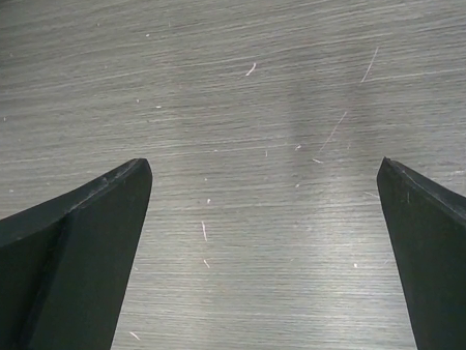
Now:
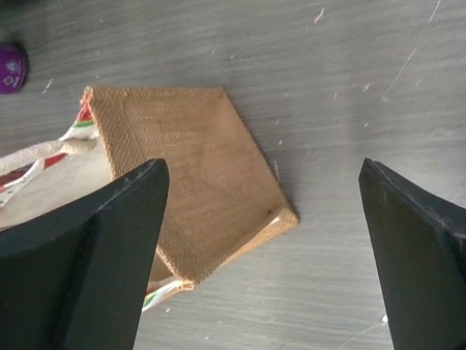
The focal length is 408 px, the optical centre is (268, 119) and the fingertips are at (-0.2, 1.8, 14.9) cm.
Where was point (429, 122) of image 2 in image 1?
[360, 185]
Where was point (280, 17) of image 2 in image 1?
[210, 67]
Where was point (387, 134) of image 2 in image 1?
[319, 195]
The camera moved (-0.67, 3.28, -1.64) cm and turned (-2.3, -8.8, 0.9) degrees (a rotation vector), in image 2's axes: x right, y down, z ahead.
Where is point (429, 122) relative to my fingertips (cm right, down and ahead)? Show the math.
In image 1: (360, 185)
Lens distortion: small
Without the rotation = (360, 185) rotated by (2.3, 8.8, -0.9) degrees = (429, 169)
Parallax in y = 169 - 122 = 47 px
Pixels from centre = 169 - 119 = 50 px
Depth = (focal length × move down - pixels from centre × move ahead) / parallax = (408 × 3.28 - 50 × (-1.64)) / 47 = (1338.24 - (-82)) / 47 = 1420.24 / 47 = 30.2 cm
Right of the camera = (x - centre x) × depth / focal length = (429 - 268) × 30.2 / 408 = 11.9 cm
Down from the camera = (y - centre y) × depth / focal length = (122 - 119) × 30.2 / 408 = 0.2 cm
From the fingertips = (right, down, depth) - fingertips = (11.9, 0.2, 30.2) - (-0.2, 1.8, 14.9) = (12.1, -1.6, 15.3) cm
Is that point where the fingertips would close? no
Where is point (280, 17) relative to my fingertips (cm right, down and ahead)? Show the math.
In image 1: (210, 67)
Lens distortion: small
Without the rotation = (210, 67) rotated by (2.3, 8.8, -0.9) degrees = (272, 51)
Parallax in y = 51 - 17 = 34 px
Pixels from centre = 51 - 119 = -68 px
Depth = (focal length × move down - pixels from centre × move ahead) / parallax = (408 × 3.28 - (-68) × (-1.64)) / 34 = (1338.24 - 111.52) / 34 = 1226.72 / 34 = 36.1 cm
Right of the camera = (x - centre x) × depth / focal length = (280 - 268) × 36.1 / 408 = 1.1 cm
Down from the camera = (y - centre y) × depth / focal length = (17 - 119) × 36.1 / 408 = -9.0 cm
From the fingertips = (right, down, depth) - fingertips = (1.1, -9.0, 36.1) - (-0.2, 1.8, 14.9) = (1.3, -10.8, 21.2) cm
Is that point where the fingertips would close? no
